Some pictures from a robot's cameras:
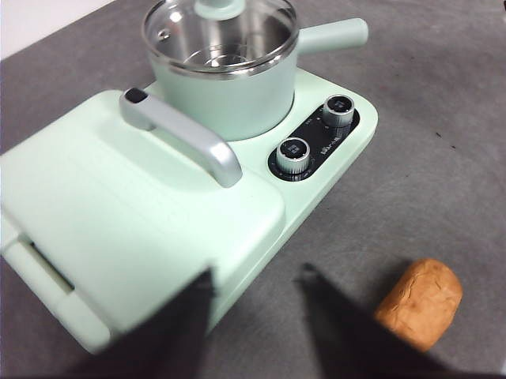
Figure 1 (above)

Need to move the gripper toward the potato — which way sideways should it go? right
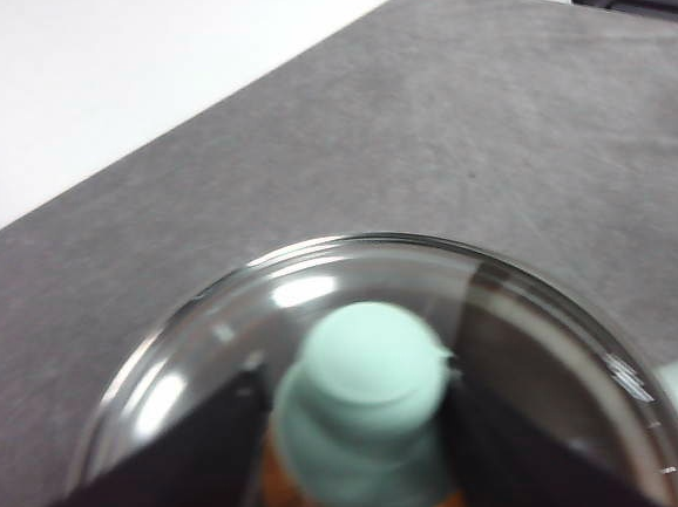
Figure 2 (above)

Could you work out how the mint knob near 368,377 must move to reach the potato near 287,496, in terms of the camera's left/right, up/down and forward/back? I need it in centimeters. left: 2 / down: 3 / forward: 2
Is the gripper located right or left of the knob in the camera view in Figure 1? left
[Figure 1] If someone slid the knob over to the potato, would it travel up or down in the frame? down
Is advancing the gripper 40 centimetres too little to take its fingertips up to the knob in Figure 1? nope
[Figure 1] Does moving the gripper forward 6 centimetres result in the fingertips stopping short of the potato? yep
